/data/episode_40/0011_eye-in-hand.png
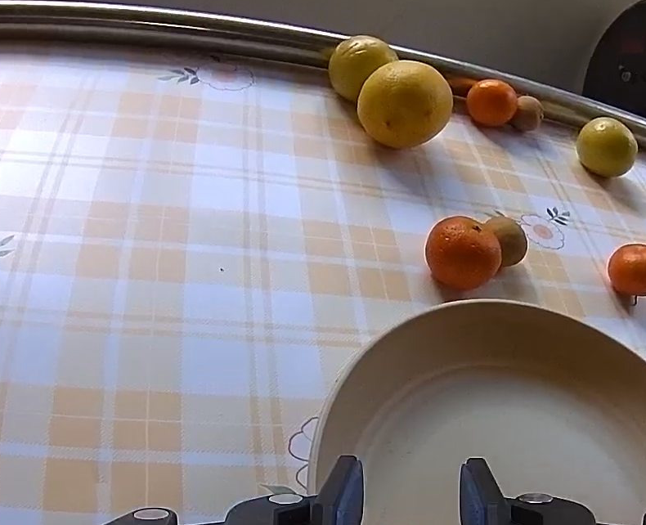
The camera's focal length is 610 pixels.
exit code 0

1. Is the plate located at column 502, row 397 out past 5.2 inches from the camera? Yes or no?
yes
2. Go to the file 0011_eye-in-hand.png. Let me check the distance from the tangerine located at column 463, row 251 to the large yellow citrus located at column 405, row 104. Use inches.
approximately 4.2 inches
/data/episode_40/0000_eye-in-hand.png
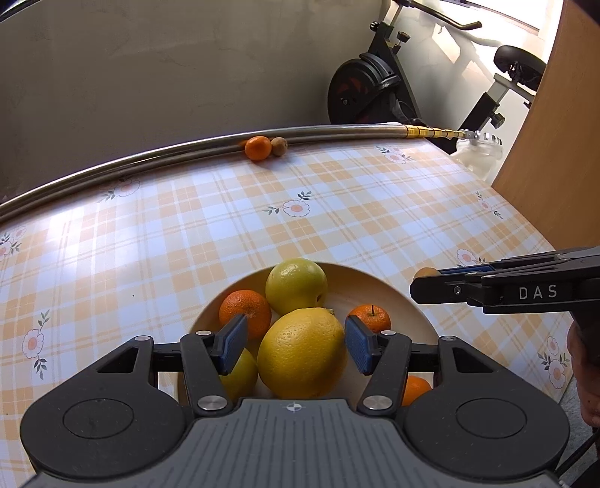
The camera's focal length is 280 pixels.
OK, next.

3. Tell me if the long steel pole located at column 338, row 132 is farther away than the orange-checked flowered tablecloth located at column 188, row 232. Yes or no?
yes
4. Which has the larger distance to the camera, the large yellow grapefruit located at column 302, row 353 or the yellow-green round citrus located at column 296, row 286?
the yellow-green round citrus
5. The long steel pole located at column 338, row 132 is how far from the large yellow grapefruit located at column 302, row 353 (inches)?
approximately 16.4 inches
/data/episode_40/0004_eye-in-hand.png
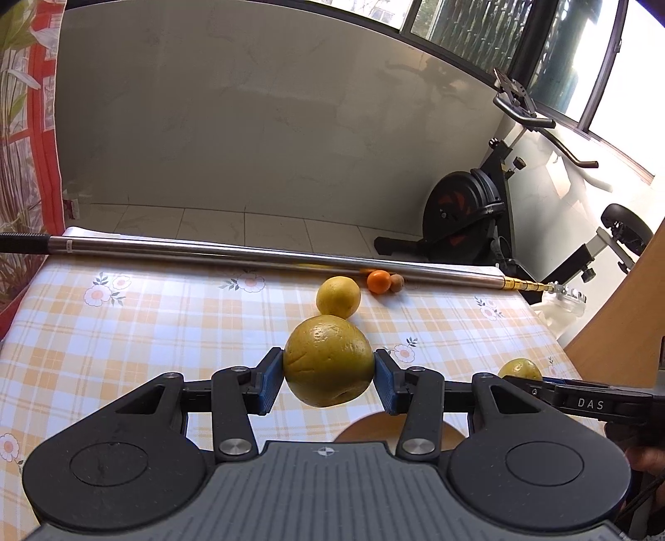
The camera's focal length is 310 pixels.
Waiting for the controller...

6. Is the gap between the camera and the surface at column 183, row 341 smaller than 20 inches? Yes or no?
yes
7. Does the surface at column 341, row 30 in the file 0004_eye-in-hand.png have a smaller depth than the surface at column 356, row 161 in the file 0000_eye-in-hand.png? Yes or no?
no
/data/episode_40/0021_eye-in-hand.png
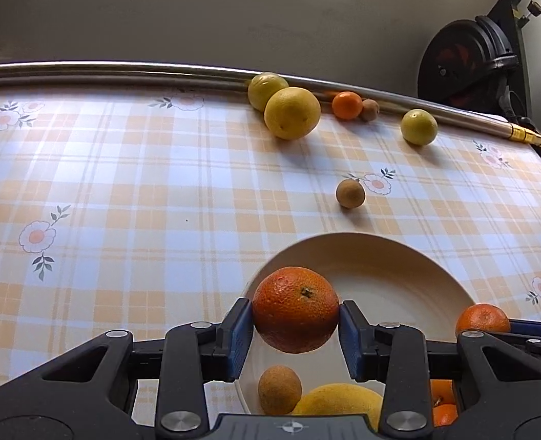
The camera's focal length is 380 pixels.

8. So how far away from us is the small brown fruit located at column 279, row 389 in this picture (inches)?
approximately 7.9 inches
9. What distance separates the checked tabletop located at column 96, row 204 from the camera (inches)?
approximately 11.5 inches
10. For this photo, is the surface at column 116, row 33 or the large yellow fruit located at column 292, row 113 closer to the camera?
the large yellow fruit located at column 292, row 113
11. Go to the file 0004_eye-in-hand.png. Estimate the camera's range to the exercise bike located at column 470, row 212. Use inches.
approximately 48.3 inches
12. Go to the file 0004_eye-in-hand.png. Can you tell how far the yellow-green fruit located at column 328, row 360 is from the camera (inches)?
approximately 5.0 inches
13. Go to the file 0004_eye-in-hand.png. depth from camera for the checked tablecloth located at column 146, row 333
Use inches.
approximately 12.1 inches
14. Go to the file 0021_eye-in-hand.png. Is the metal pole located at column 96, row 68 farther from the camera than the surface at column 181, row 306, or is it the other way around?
the metal pole located at column 96, row 68
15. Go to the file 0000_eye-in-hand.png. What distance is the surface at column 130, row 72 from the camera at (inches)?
approximately 34.7 inches
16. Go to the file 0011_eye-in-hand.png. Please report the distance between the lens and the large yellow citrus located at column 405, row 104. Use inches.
approximately 13.6 inches
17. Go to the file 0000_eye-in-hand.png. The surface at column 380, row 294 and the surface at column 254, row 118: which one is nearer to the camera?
the surface at column 380, row 294
